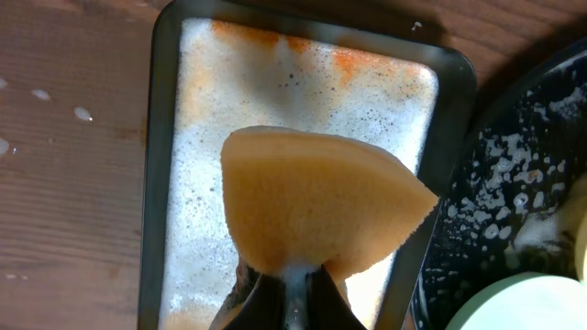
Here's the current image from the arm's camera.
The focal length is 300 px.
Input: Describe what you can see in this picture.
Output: A dark gripper at the bottom edge holds a folded, soft-looking tan or orange piece over a pale rectangular tray with a dark rim. The tray has orange stains along one end and rests on a brown wooden surface with a few drops on it. On the right is part of a dark, wet-looking round container with white patches and pale objects.
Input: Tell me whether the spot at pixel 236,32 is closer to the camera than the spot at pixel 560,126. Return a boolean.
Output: true
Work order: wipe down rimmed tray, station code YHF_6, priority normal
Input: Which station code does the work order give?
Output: YHF_6
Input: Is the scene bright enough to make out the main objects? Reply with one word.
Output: Yes
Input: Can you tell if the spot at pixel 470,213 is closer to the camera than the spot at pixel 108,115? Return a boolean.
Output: false
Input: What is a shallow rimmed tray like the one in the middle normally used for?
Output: Holding or carrying things
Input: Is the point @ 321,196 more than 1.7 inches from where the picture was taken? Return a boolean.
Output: true
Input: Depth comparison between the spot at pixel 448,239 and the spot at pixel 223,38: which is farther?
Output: spot at pixel 448,239
